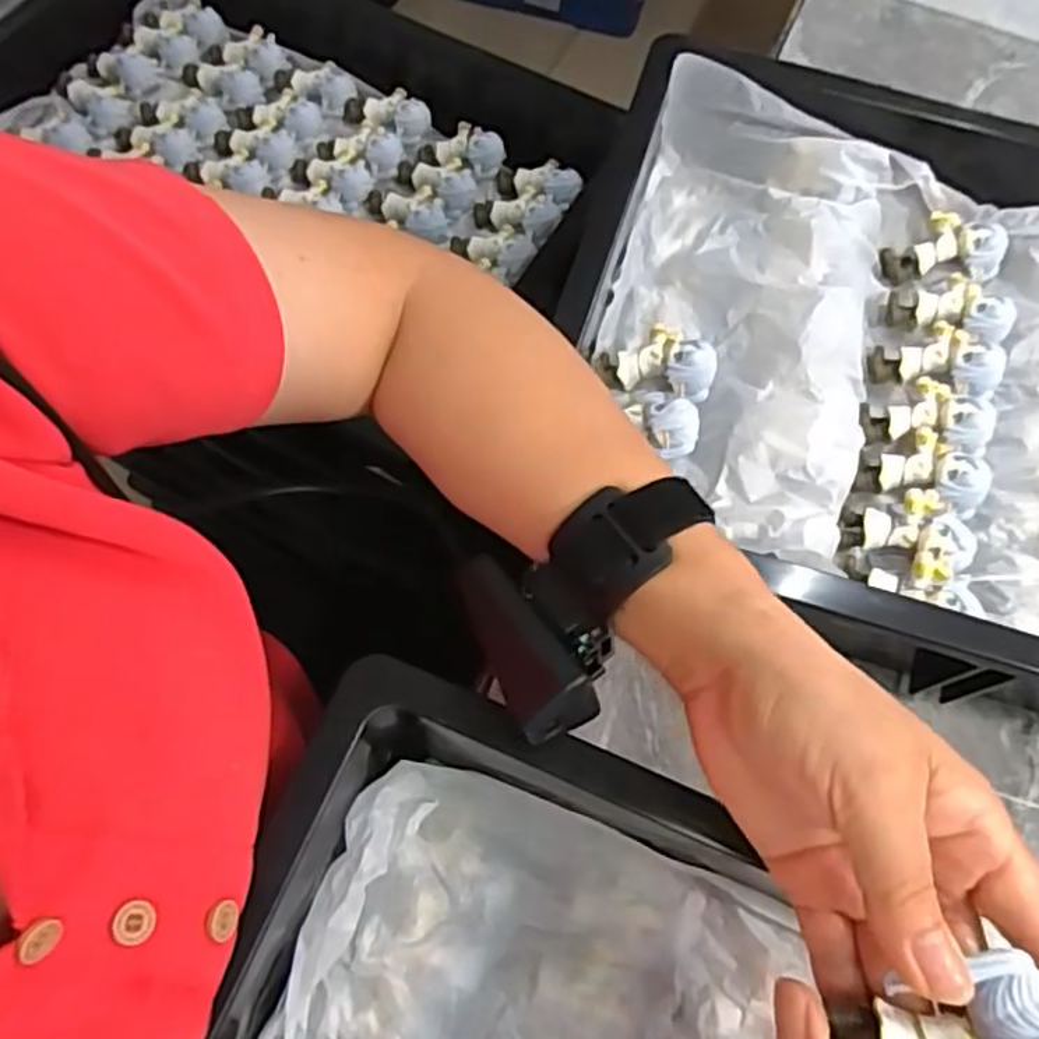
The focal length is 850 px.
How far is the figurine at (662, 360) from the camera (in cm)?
42.5
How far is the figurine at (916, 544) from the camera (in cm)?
39.3
